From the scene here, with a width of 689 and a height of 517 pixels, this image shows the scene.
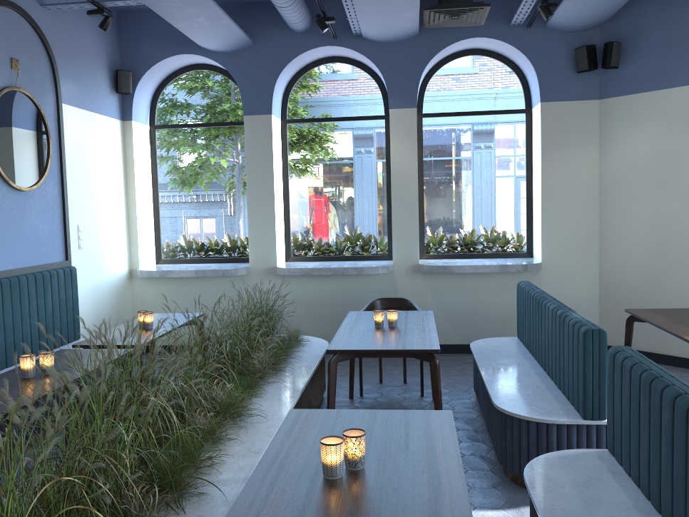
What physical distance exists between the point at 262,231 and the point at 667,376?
17.0 ft

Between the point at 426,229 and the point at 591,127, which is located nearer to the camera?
the point at 591,127

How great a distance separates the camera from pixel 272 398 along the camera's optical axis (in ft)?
12.8

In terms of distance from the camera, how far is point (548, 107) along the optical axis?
21.8 ft

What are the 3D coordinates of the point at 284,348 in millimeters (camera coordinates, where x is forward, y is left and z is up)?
(4826, 454, -685)

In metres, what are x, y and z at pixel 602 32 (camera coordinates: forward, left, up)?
(6.51, -2.66, 2.33)

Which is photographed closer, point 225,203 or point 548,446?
point 548,446

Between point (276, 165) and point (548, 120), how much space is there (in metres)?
2.99

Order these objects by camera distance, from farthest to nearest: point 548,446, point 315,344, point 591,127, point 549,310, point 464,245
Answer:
point 464,245, point 591,127, point 315,344, point 549,310, point 548,446

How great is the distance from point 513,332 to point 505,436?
332cm

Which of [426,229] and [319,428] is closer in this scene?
[319,428]

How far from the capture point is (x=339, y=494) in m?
1.94

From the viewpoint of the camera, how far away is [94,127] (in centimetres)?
651

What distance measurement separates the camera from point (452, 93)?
723 centimetres

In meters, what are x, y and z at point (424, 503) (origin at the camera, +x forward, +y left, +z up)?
(1.87, -0.24, -0.72)

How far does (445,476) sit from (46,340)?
14.8 feet

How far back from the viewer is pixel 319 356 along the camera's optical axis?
495 centimetres

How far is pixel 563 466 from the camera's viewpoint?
9.32 feet

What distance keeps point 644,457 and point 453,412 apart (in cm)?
253

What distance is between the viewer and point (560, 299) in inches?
268

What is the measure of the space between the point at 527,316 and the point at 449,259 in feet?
7.78

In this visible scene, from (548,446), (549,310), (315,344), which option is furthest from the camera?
(315,344)

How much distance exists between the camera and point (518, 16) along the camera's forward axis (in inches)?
260
